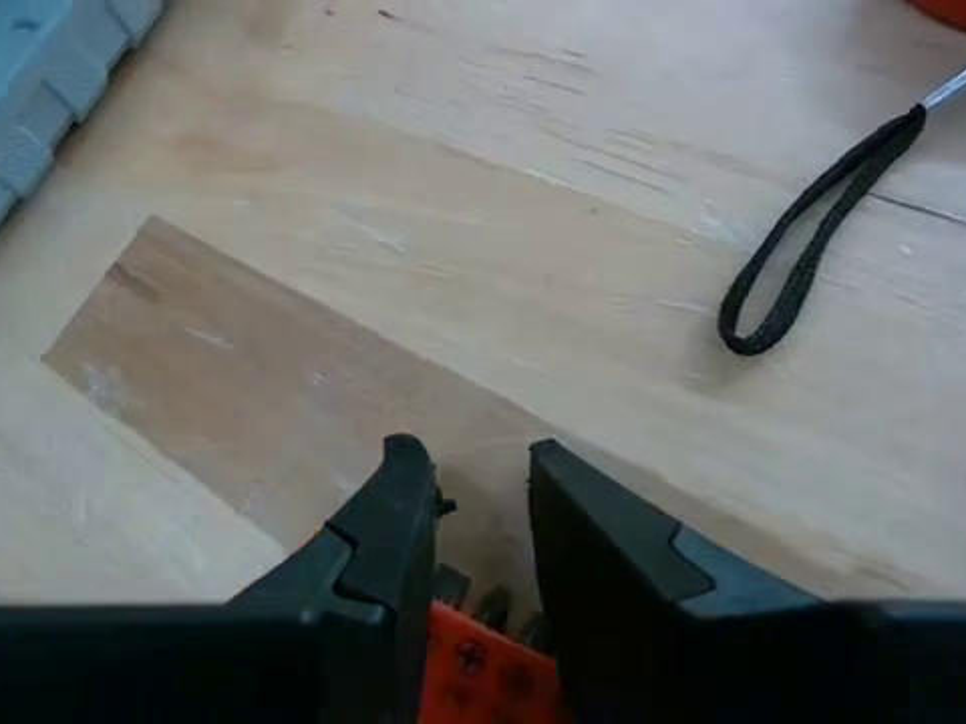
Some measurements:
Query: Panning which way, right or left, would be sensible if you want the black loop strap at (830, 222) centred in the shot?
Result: right
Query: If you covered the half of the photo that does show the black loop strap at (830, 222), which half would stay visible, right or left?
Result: left
